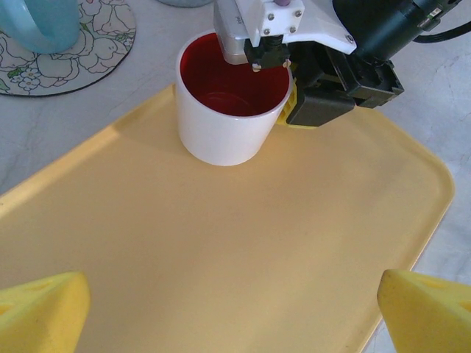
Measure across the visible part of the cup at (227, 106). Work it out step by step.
Actual size ≈ 7.9 cm
Opposite edges: (176, 80), (271, 128)
Apparent size = √((271 − 176)² + (128 − 80)²) = 106 px
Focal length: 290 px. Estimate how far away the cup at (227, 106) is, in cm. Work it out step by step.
Distance from the camera = focal length × actual size / apparent size = 290 × 7.9 / 106 = 21.6 cm
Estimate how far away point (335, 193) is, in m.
0.272
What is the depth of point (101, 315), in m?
0.204
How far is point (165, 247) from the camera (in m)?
0.229
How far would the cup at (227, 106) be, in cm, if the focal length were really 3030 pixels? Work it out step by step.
Distance from the camera = focal length × actual size / apparent size = 3030 × 7.9 / 106 = 225.8 cm
